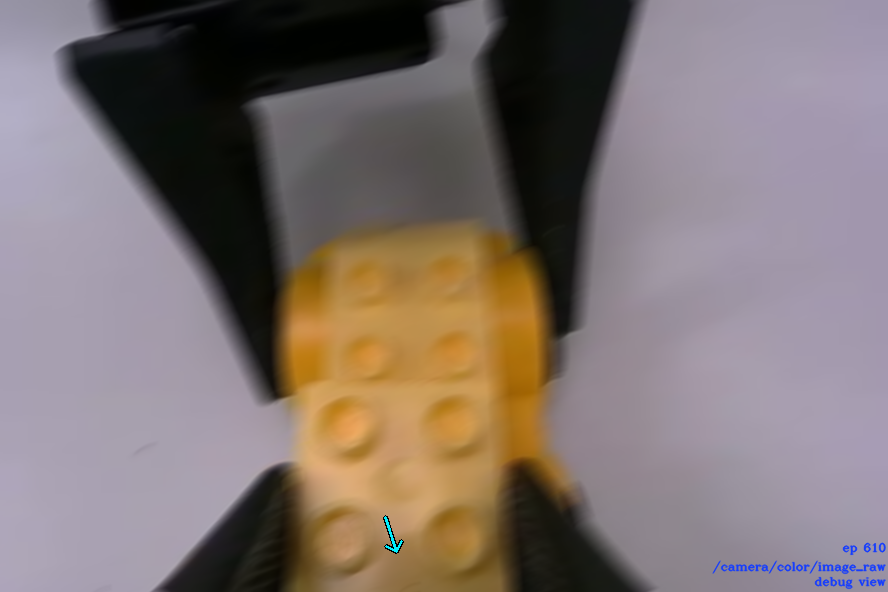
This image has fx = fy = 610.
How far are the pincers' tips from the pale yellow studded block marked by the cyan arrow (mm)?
11 mm

